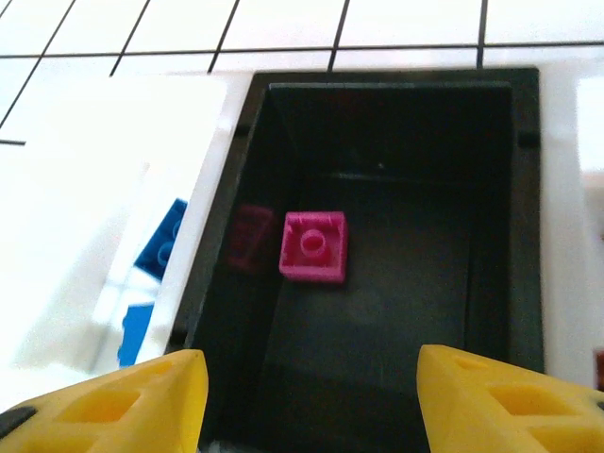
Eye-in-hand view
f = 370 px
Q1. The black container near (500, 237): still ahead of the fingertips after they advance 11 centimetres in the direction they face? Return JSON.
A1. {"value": false}

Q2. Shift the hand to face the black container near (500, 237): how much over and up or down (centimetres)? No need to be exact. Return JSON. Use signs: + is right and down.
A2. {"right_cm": 7, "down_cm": -1}

